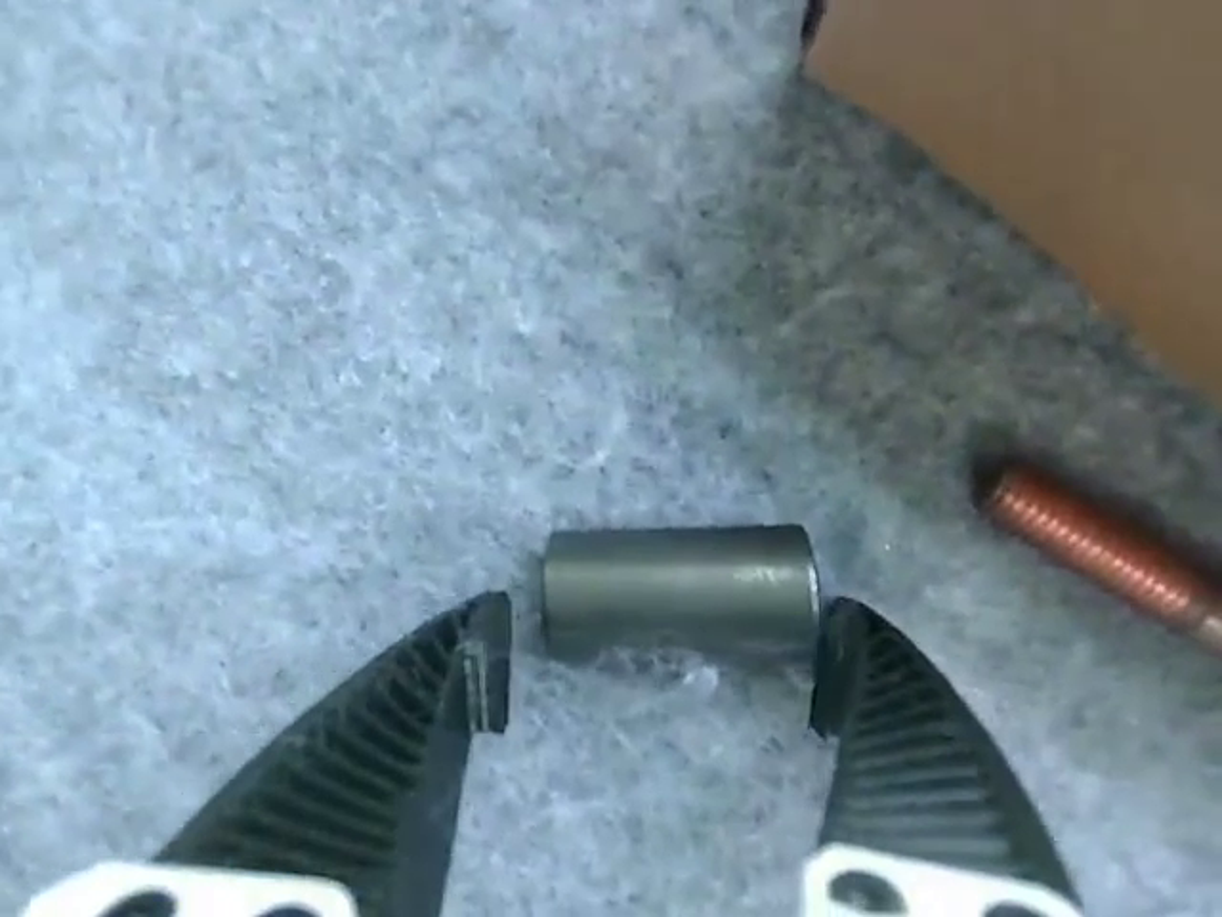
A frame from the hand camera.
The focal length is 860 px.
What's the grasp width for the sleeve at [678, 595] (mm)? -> 15
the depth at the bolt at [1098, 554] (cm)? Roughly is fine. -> 11
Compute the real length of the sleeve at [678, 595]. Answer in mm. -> 36
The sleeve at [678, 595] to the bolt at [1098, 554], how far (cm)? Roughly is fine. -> 5
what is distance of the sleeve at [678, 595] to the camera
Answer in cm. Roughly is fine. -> 11
